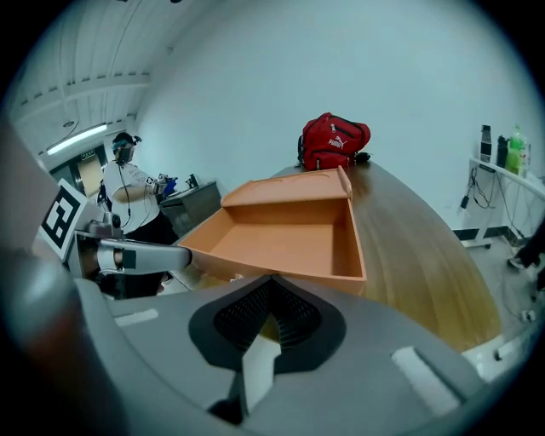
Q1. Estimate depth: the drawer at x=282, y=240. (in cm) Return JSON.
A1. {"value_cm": 19.6}

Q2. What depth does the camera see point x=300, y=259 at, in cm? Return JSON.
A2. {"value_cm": 15.7}

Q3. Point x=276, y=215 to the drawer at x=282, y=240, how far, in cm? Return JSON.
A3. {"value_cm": 5.4}

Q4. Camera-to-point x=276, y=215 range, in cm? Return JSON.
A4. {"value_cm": 23.2}

